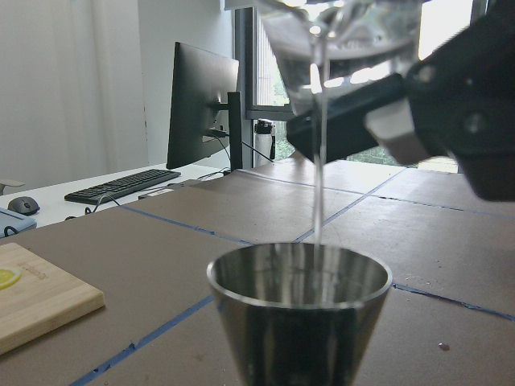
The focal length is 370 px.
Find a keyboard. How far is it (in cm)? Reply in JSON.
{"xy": [125, 185], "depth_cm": 128.9}
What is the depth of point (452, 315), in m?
0.410
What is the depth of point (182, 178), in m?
1.476
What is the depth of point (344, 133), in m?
0.192
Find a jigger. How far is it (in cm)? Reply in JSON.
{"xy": [299, 309], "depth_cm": 17.1}
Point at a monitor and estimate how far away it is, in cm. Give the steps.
Location: (204, 80)
Opposite edges: (204, 157), (205, 50)
Apparent size = sqrt((205 - 204)^2 + (157 - 50)^2) = 107 px
Real size ≈ 31.2 cm
Distance from the camera = focal length * real size / apparent size = 370 * 31.2 / 107 = 107.9 cm
